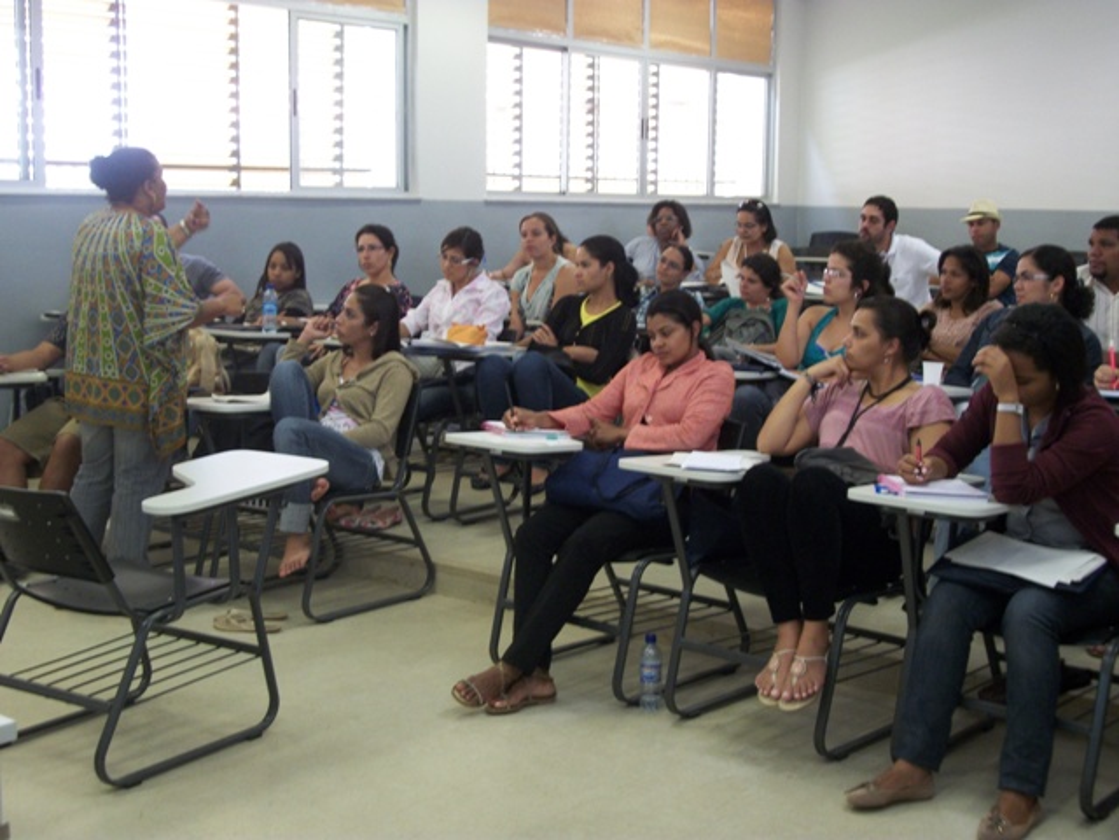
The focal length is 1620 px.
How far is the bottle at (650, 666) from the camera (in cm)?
467.5
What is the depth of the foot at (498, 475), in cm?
656.1
